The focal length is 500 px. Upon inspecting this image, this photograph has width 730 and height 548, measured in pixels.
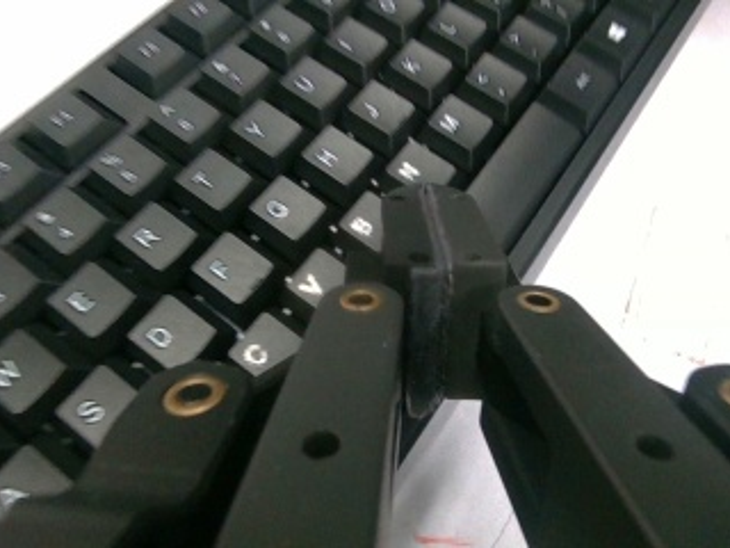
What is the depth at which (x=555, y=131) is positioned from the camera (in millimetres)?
130

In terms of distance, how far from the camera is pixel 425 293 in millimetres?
83

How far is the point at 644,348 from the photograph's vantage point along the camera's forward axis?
126mm

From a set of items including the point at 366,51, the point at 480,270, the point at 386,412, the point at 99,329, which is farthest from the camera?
the point at 366,51

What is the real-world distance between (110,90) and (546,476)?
13.7 centimetres

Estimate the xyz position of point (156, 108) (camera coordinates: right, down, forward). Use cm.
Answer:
(-5.3, -4.2, 12.8)

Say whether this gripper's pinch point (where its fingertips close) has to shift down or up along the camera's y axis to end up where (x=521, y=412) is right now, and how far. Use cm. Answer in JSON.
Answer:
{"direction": "down", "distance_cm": 2.5}

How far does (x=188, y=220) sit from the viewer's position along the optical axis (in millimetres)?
119

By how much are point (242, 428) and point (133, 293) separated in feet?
0.200

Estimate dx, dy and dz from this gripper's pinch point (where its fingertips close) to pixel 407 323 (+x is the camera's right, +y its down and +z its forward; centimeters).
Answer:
(-0.2, 1.3, -2.2)

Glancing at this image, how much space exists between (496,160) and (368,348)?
0.077m

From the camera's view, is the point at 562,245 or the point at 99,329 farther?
the point at 562,245

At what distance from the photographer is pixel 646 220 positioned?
5.55 inches

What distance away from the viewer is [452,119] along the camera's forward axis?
129mm

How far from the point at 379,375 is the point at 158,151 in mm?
93

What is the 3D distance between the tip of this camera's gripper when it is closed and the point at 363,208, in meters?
0.019

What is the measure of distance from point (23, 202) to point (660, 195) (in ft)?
0.561

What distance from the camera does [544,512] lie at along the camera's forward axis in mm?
65

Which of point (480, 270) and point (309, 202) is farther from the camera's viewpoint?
point (309, 202)

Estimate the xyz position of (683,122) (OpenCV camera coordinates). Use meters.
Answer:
(0.104, -0.049, 0.155)

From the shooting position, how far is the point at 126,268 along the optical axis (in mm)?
116

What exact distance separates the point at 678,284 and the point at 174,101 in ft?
0.472

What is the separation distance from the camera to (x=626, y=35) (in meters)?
0.144

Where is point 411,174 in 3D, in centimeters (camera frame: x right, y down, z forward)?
(1.2, -2.5, 12.3)

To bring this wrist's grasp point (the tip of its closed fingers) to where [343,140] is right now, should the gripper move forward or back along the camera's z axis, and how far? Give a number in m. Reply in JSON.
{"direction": "forward", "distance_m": 0.018}

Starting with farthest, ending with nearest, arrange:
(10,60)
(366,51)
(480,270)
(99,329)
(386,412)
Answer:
(10,60) → (366,51) → (99,329) → (480,270) → (386,412)

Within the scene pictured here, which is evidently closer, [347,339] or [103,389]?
[347,339]
